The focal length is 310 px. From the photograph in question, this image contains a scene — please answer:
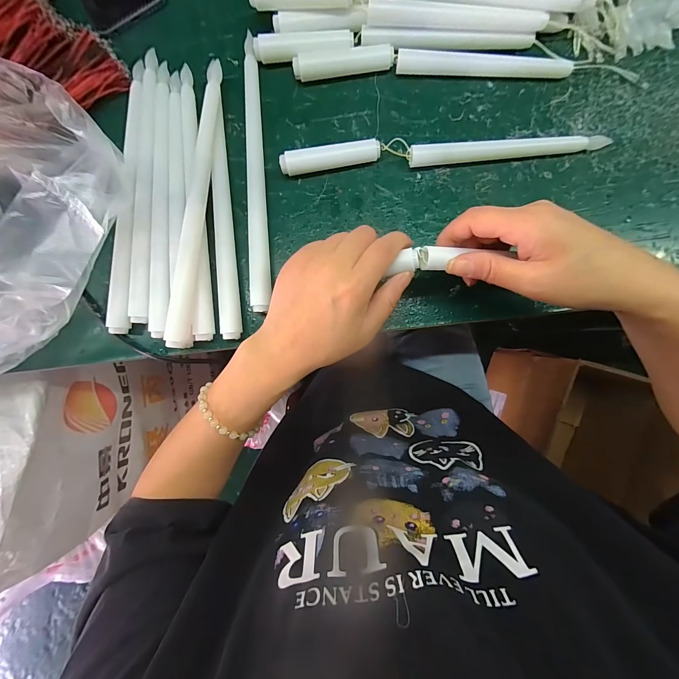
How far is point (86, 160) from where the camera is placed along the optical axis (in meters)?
0.217

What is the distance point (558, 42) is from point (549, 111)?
59mm

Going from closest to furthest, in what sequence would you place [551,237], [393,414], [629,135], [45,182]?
[551,237], [45,182], [629,135], [393,414]

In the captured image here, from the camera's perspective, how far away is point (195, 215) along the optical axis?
26.4cm

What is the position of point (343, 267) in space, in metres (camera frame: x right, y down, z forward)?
(0.002, -0.047, 0.203)

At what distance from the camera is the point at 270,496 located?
0.305m

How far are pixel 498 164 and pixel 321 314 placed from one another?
221 mm

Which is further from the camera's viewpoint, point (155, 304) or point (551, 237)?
point (155, 304)

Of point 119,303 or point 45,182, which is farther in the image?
point 119,303

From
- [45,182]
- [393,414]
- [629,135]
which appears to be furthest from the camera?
[393,414]

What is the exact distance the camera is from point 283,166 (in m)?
0.270

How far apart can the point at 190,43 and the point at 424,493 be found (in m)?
0.461

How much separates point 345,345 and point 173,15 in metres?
0.353

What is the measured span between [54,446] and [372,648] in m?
0.466

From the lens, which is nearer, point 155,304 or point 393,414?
point 155,304

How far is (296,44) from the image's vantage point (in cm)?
26.3

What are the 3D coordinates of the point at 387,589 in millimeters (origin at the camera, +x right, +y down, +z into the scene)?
(28, 144, 177)

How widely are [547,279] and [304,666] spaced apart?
248 mm

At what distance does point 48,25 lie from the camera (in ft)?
0.863

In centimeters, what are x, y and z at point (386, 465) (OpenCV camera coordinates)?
(4.8, 12.8, 31.1)

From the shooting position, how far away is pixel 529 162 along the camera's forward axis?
272 mm

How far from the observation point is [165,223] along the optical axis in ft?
0.919

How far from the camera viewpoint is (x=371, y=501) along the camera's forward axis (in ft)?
0.822
